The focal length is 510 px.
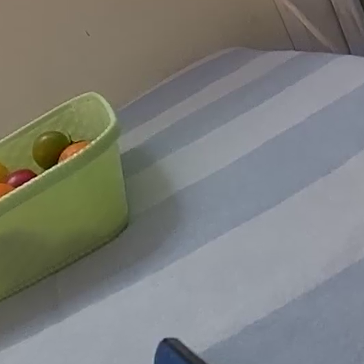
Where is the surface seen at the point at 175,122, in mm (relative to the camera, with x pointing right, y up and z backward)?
(-4, 47, -409)

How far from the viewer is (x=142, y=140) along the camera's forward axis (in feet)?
1.348

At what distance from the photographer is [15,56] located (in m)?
0.507

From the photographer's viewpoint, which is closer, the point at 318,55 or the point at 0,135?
the point at 318,55

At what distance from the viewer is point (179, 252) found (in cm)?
24.0

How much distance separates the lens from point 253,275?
20.2 centimetres

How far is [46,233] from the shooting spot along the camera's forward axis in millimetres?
260

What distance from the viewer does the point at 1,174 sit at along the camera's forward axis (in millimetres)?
347

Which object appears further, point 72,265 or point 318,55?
point 318,55

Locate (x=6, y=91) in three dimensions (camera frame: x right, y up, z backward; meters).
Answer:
(-0.181, 0.099, -0.514)

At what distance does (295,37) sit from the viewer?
592 millimetres

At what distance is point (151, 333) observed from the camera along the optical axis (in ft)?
0.648

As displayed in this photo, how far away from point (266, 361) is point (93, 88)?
1.415 ft

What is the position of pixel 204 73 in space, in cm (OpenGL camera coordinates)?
(2.6, 10.8, -51.3)

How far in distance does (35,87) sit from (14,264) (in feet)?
1.007

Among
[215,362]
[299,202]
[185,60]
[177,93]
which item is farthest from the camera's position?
[185,60]

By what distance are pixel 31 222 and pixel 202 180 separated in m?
0.099

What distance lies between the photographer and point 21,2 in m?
0.494

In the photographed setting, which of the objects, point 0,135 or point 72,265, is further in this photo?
point 0,135

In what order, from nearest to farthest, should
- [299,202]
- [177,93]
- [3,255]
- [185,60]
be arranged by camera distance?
[299,202] → [3,255] → [177,93] → [185,60]

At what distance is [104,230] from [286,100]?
0.505ft

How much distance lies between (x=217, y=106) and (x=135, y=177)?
3.84 inches

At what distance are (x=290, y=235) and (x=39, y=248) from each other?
13.2 centimetres
